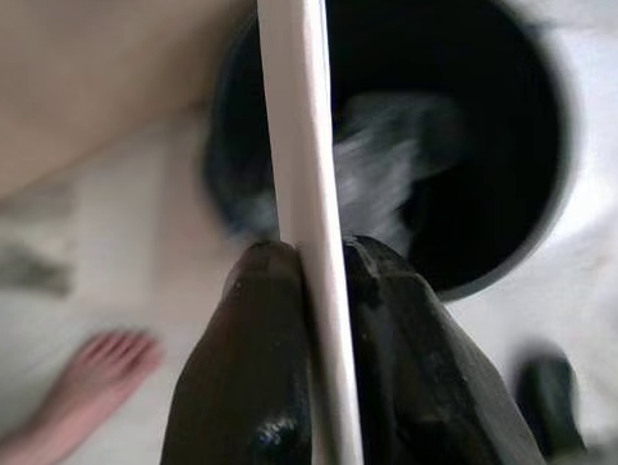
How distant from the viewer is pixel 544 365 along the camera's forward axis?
65.7cm

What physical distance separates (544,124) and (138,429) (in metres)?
0.566

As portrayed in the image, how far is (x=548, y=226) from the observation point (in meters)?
0.380

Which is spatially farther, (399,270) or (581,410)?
(581,410)

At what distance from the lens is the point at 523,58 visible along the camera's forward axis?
0.434 meters

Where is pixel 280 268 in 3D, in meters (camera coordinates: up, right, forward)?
(-0.005, -0.004, 0.074)

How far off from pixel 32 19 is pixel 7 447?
1.524 feet

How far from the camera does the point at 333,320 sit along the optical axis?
69mm

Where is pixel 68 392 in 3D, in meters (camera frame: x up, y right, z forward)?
(-0.195, -0.293, 0.613)

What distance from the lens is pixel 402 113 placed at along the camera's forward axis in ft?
1.880

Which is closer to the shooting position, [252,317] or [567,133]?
[252,317]

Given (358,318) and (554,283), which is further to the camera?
(554,283)

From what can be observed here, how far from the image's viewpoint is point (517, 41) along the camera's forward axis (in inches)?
17.10

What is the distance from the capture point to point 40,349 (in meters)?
0.665

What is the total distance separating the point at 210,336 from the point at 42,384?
704mm

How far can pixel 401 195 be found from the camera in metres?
0.549

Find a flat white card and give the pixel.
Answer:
(296, 104)
